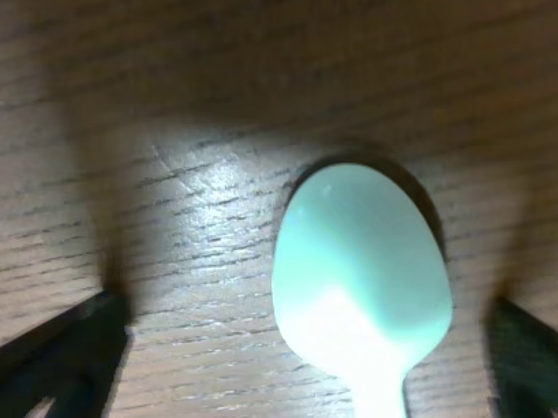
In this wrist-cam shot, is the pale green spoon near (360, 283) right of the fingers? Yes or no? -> Yes.
